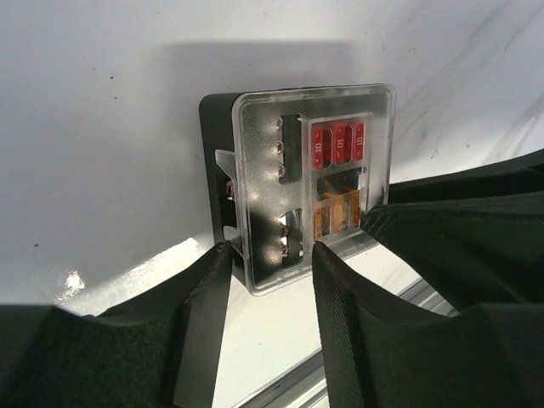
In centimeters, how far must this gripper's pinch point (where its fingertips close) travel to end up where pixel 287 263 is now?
1.6

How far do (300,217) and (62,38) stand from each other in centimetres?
11.0

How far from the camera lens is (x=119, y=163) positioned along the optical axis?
13.4cm

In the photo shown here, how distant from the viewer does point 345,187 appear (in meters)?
0.158

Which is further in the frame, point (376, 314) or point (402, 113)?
point (402, 113)

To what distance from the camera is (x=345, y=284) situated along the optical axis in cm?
9.4

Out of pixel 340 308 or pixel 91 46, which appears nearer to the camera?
pixel 340 308

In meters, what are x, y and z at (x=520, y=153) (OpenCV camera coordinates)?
(0.254, -0.053, 0.337)

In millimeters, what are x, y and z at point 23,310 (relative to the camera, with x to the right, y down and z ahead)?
(-26, 11, 35)

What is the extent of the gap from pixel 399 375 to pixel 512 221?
0.110 m

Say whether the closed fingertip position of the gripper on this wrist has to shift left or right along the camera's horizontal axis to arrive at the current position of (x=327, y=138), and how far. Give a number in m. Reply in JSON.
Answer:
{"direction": "right", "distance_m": 0.030}

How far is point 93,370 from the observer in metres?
0.035

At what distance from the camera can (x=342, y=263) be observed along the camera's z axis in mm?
113

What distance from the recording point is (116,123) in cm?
12.9

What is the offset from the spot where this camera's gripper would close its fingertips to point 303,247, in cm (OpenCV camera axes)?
(2.0, 0.1, 0.3)

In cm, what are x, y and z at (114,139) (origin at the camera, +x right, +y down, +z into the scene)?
(-6.2, -2.6, 13.0)

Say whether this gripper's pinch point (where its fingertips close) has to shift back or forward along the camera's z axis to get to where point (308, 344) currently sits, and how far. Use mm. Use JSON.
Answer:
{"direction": "forward", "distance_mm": 82}

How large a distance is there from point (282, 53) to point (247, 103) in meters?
0.057

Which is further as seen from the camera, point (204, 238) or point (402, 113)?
point (402, 113)

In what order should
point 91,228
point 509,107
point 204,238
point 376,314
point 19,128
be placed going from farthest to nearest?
1. point 509,107
2. point 204,238
3. point 91,228
4. point 19,128
5. point 376,314

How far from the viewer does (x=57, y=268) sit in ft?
0.430

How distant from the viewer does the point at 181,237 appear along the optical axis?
157 millimetres

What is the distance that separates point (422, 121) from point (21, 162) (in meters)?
0.233

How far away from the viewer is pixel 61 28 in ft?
0.368

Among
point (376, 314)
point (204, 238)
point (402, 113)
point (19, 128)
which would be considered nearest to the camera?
point (376, 314)

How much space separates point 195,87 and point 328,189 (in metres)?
0.074

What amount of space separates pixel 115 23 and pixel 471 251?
0.546ft
